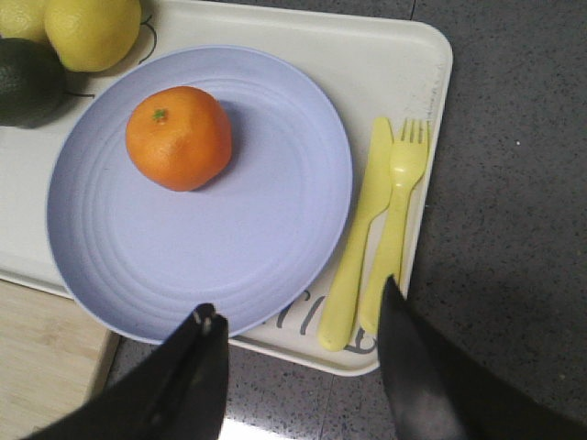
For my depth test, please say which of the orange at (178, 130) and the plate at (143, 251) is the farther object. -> plate
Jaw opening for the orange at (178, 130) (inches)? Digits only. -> 2.8
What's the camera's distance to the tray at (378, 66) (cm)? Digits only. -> 35.2
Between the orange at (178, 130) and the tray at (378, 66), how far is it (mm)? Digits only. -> 165
